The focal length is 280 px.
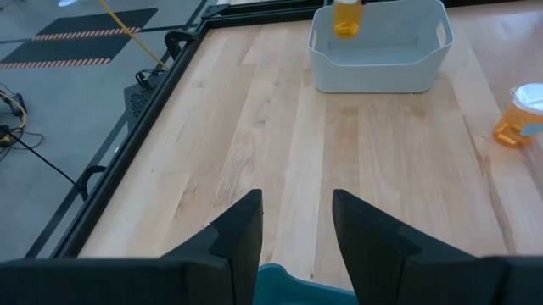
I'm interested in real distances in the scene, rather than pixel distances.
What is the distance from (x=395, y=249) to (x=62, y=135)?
2.443 m

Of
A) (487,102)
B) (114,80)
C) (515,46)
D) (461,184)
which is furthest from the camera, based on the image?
(114,80)

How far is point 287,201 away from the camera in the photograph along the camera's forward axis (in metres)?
0.345

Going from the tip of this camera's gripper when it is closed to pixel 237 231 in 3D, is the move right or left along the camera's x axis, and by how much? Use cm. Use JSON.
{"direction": "left", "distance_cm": 1.9}

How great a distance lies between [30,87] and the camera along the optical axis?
2463 mm

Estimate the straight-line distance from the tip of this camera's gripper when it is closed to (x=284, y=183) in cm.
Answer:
25.3

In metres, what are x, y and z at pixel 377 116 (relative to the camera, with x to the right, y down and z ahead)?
(0.153, -0.057, 0.404)

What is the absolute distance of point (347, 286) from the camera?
27.4cm

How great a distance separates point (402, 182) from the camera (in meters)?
0.332

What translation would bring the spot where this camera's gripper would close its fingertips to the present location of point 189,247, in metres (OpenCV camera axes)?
(-0.029, 0.002, -0.047)

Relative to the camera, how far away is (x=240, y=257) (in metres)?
0.068

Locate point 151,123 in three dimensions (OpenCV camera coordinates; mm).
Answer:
(-214, -56, 480)

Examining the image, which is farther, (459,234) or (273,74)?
(273,74)

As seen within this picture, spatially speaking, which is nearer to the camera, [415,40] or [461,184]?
[461,184]

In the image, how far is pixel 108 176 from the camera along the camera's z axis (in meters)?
0.402

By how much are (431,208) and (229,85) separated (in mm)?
382

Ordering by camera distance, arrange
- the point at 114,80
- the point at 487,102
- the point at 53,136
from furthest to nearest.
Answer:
the point at 114,80 → the point at 53,136 → the point at 487,102

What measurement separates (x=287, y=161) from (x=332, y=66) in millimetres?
157

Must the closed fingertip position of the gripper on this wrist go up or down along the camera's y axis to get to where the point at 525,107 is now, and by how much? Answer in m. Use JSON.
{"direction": "up", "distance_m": 0.070}

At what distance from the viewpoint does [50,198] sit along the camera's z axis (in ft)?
5.245

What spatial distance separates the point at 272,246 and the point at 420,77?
31.3 centimetres

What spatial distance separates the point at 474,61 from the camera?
17.28 inches

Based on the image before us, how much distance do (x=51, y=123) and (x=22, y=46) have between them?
1801 millimetres

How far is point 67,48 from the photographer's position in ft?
9.287

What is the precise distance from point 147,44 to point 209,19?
231.2cm

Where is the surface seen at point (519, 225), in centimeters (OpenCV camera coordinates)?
(25.3, 7.3, 28.0)

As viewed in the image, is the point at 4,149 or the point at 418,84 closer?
the point at 418,84
